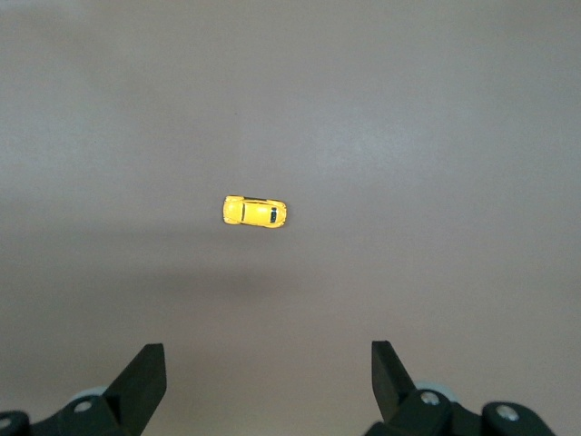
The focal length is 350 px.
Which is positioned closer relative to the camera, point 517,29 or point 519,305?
point 517,29

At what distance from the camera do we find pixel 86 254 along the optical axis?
2.028 feet

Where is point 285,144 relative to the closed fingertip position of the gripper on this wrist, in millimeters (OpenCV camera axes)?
(-1, -185, 425)

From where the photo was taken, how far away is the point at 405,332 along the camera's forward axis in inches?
24.44

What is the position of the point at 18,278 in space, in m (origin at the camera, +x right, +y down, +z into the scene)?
(-0.492, 0.106, 0.625)

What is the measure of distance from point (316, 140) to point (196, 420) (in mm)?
555

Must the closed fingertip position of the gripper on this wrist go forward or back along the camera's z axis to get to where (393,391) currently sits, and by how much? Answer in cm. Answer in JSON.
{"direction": "back", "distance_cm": 4.7}

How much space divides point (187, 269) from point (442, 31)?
58.1 cm

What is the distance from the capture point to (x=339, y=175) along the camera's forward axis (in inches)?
23.32

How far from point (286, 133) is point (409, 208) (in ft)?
0.801

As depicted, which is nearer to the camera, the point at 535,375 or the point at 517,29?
the point at 517,29

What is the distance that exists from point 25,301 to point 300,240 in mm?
510

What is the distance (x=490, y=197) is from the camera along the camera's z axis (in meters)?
0.590

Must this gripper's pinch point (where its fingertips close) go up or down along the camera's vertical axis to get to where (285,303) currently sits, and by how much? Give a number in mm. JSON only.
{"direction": "down", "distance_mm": 89}

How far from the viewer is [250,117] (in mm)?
585

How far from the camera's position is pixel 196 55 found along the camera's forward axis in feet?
1.882

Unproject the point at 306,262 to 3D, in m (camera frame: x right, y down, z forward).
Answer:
(0.024, 0.074, 0.611)

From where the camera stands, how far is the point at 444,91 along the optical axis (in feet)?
1.874

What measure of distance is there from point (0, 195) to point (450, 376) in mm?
860

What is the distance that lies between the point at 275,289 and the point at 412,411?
526mm

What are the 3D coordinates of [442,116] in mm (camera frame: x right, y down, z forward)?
(247, -169, 576)

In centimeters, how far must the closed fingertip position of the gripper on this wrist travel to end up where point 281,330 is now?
48.2

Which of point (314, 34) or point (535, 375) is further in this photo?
point (535, 375)

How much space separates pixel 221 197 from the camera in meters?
0.603

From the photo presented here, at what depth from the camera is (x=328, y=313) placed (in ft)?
2.035
